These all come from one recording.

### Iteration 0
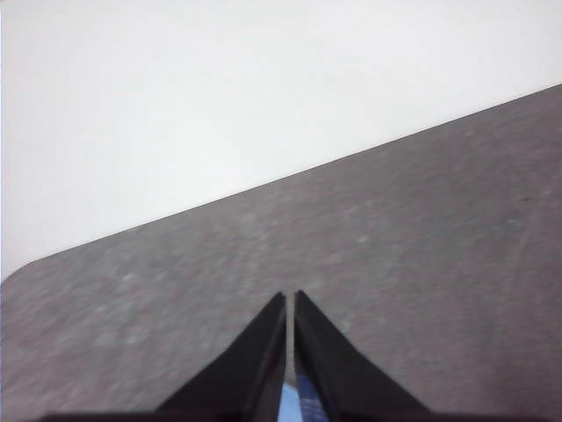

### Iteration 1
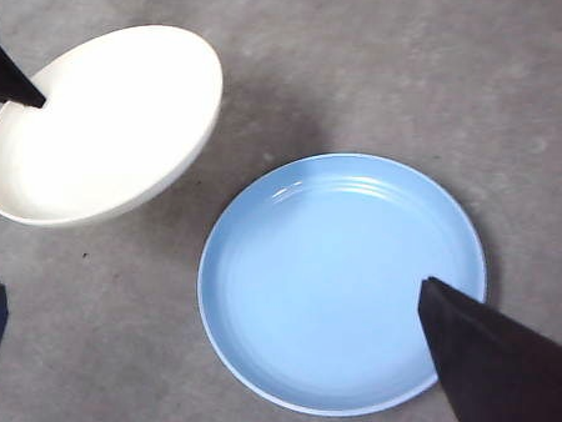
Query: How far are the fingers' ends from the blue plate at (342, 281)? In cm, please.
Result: Around 30.7cm to the blue plate at (342, 281).
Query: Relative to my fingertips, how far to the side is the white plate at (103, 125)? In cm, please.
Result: Looks like 8.7cm to the left.
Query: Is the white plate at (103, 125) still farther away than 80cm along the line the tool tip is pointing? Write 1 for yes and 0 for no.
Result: 0
